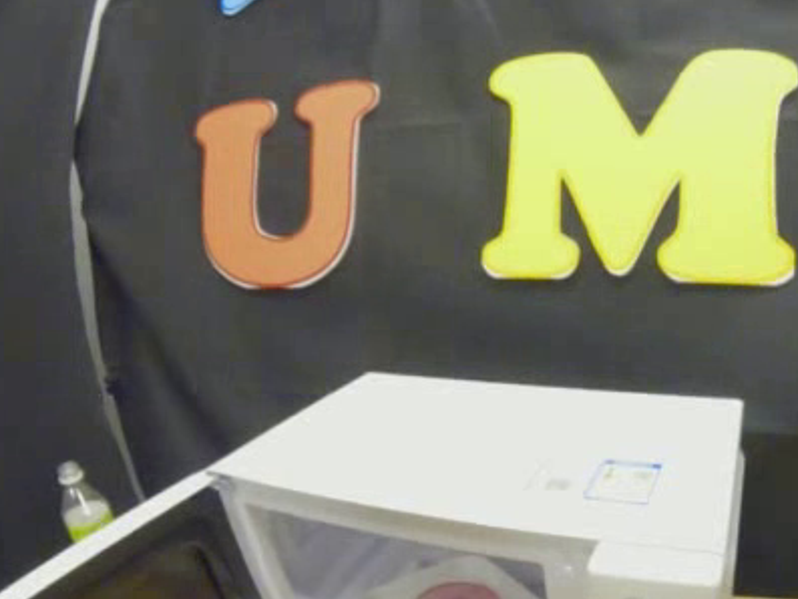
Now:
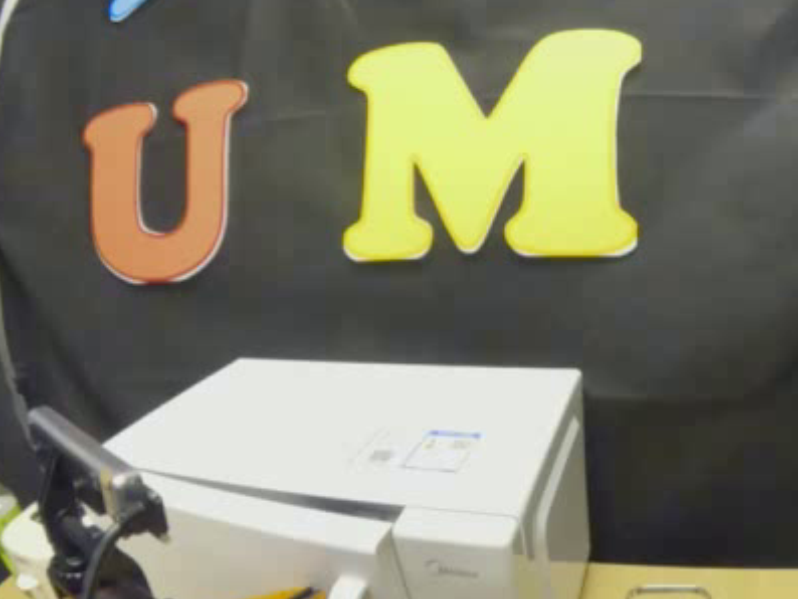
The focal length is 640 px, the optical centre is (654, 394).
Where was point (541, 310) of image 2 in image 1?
[692, 337]
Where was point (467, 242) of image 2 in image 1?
[617, 263]
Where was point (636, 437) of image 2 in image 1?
[782, 469]
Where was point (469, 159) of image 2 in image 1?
[621, 177]
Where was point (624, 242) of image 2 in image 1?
[782, 270]
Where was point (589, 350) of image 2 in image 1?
[741, 380]
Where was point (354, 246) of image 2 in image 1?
[494, 262]
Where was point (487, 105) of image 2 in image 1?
[640, 122]
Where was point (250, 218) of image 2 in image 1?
[378, 226]
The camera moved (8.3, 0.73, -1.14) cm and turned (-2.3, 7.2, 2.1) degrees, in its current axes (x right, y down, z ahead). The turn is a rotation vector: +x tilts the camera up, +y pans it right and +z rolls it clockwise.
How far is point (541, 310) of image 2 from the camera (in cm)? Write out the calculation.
In image 1: (692, 337)
Lens distortion: too large to triangulate
Estimated depth: about 72.9 cm
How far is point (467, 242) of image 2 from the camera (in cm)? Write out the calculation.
In image 1: (617, 263)
Lens distortion: too large to triangulate
Estimated depth: about 70.5 cm
